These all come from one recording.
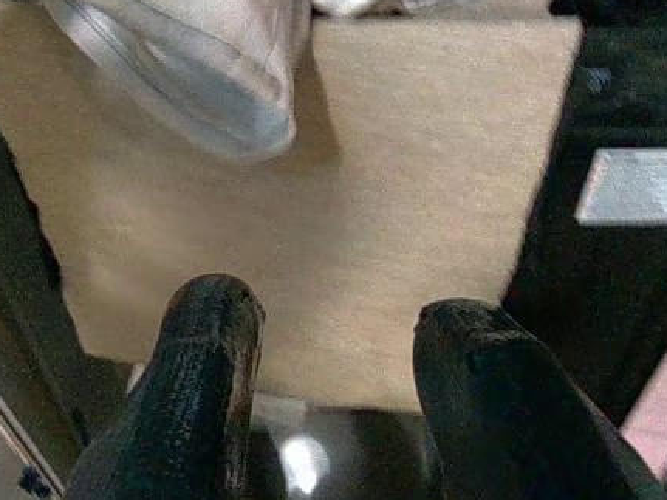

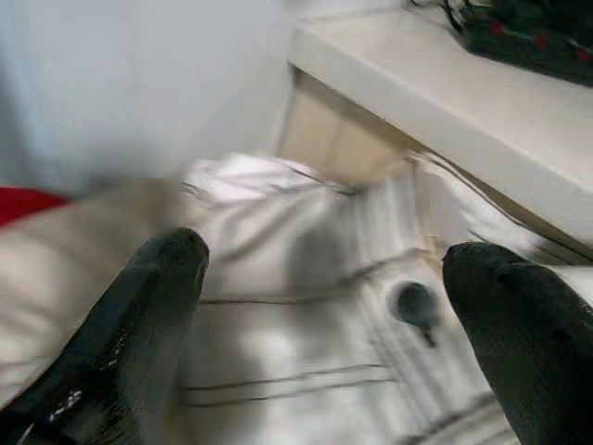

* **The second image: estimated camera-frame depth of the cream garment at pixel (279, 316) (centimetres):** 16.0
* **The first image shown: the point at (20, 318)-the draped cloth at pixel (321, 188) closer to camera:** draped cloth at pixel (321, 188)
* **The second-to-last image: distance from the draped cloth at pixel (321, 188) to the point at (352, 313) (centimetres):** 9.9
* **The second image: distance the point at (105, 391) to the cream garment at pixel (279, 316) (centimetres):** 10.7
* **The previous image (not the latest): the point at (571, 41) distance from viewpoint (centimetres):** 30.3
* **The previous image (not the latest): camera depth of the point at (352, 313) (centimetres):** 41.6
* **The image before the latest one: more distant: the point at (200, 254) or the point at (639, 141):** point at (200, 254)
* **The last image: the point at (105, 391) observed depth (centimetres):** 5.6
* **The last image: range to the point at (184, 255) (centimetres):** 8.9
